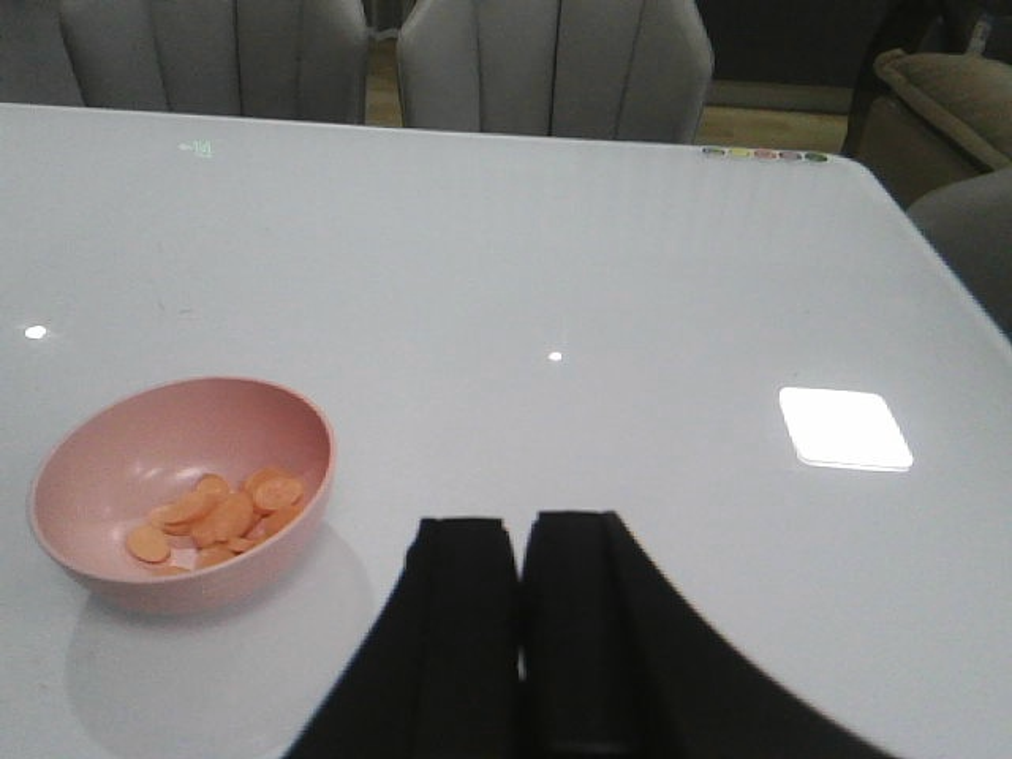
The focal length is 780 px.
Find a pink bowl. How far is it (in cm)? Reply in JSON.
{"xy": [143, 451], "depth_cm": 40.4}
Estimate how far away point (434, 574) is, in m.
0.10
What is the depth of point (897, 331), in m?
0.59
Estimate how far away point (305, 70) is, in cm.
126.1
